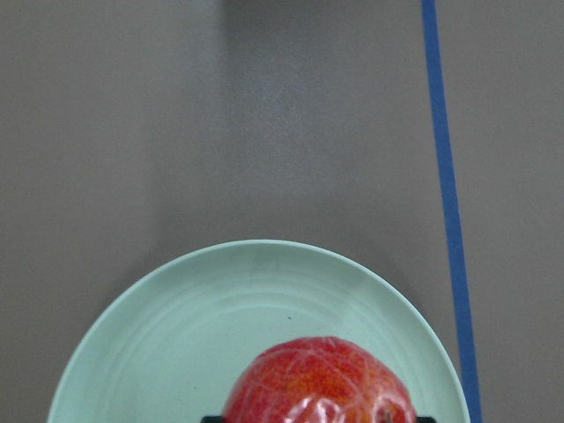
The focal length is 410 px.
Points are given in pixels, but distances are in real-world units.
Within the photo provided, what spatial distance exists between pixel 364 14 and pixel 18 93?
250 millimetres

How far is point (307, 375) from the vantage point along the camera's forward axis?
182 mm

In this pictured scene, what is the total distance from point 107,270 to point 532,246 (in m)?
0.28

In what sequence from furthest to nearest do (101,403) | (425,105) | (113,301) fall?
(425,105) → (113,301) → (101,403)

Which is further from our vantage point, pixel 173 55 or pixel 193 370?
pixel 173 55

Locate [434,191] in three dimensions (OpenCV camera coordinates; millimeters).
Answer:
(102, -12, 272)

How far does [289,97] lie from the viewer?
28.2 cm

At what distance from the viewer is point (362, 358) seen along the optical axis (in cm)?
20.4

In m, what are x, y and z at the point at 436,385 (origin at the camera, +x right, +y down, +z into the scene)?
(0.092, 0.104, 0.241)

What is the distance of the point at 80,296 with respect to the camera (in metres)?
0.26

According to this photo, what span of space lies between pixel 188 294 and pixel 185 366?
0.04 m

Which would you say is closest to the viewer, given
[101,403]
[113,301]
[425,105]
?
[101,403]

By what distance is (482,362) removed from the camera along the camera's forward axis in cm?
25.5

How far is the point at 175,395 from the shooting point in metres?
0.24

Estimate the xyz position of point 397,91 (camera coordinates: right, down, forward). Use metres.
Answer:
(0.080, -0.083, 0.284)

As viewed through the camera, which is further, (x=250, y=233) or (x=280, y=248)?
(x=250, y=233)

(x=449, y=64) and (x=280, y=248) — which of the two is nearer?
(x=280, y=248)

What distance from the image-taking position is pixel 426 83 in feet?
0.94

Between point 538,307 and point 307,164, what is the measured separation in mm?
176

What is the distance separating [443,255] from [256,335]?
0.429 ft

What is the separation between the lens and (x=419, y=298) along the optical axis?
0.26m

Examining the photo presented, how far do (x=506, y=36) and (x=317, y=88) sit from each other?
0.14 m

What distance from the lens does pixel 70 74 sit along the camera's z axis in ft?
0.93
